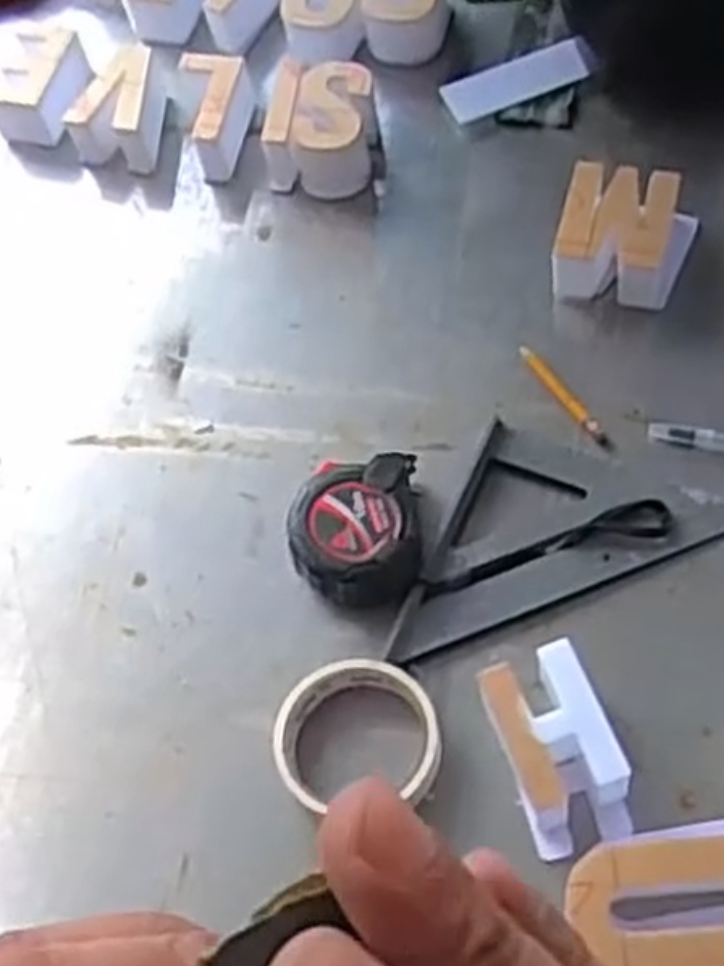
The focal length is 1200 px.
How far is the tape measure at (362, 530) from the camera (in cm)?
72.3
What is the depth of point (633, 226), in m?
0.800
